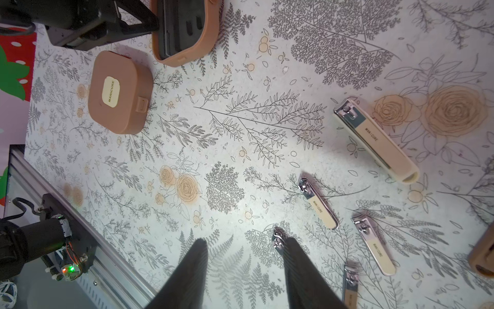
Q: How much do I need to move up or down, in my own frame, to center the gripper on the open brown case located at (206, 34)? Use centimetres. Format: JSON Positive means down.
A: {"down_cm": -11.1}
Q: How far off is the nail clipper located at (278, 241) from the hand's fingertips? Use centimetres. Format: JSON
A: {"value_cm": 11.3}
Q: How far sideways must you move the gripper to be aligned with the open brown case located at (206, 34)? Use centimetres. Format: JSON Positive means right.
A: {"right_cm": -4.5}
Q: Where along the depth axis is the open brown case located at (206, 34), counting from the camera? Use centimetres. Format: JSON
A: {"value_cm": 19.7}
